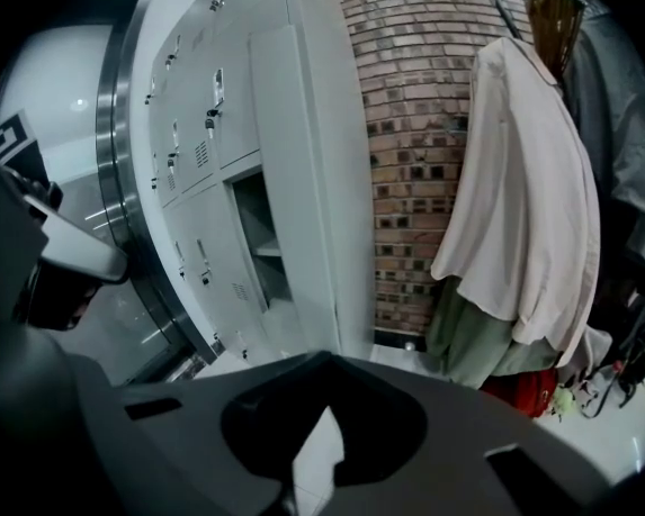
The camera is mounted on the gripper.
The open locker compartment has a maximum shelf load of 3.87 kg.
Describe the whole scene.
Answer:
A bank of pale metal lockers stands beside a wall of brown brick with small dark tiles. To the right, a light-coloured garment hangs above green and red fabric items, with darker clothing nearby. Dark parts of the gripper fill the bottom of the view, and a shiny metal-framed glassy area is on the left.
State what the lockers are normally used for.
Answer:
Storing personal belongings securely.
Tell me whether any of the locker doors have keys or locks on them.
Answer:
Yes, several do.
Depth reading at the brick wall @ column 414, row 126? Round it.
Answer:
47cm
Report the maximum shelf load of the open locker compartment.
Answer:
The maximum shelf load of the open locker compartment is 3.87 kg.
